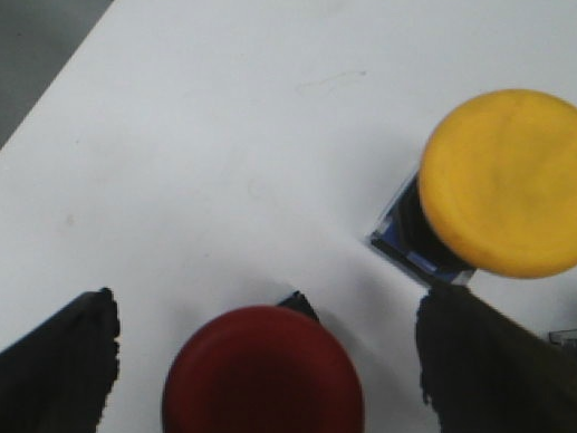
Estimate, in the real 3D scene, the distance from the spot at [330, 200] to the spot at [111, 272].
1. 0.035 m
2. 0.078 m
2.
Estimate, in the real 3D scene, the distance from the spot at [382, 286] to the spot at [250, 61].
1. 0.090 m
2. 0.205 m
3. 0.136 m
1.
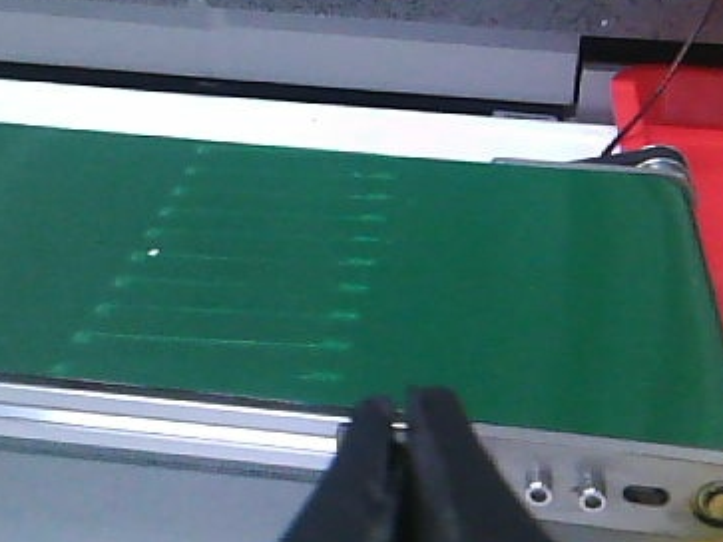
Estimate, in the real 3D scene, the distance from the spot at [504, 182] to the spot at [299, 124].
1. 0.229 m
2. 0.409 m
1.
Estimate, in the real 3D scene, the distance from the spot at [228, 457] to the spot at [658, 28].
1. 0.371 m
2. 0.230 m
1.
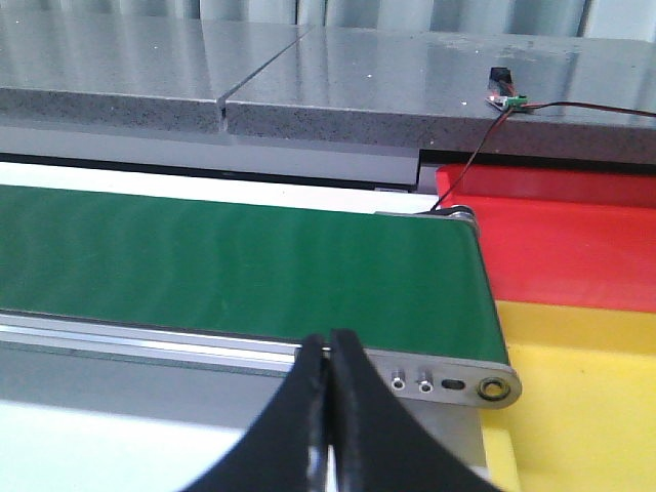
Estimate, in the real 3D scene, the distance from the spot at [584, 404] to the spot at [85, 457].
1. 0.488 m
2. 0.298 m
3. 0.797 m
2.
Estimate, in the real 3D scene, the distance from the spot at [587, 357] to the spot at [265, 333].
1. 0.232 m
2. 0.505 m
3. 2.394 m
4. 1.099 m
1.
